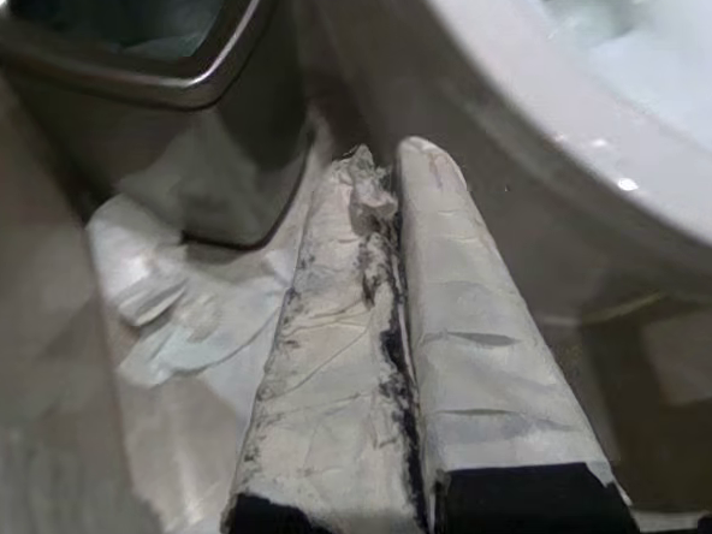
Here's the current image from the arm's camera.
Identify the one closer to the camera: the surface at 71,332 or the surface at 224,350.
Answer: the surface at 71,332
Estimate how far from the lens the surface at 170,369 is.
Answer: 32.0 inches
Tell me the distance between the camera and the surface at 202,448.
Answer: 31.0 inches
distance from camera to the surface at 283,200?
Answer: 33.2 inches
How far does the surface at 71,332 sit from the surface at 170,369?
Answer: 5.5 inches
